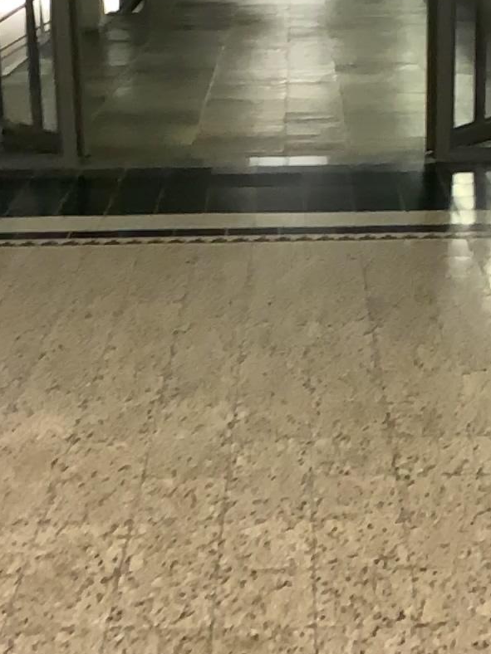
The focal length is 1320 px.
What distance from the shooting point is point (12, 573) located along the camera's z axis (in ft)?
9.25

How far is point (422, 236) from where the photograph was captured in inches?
188

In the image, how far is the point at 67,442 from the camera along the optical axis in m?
3.38

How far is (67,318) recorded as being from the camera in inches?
164

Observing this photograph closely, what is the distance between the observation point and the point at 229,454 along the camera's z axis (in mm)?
3297

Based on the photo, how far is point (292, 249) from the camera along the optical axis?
471 centimetres

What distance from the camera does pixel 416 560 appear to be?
9.27ft

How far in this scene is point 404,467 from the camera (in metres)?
3.22
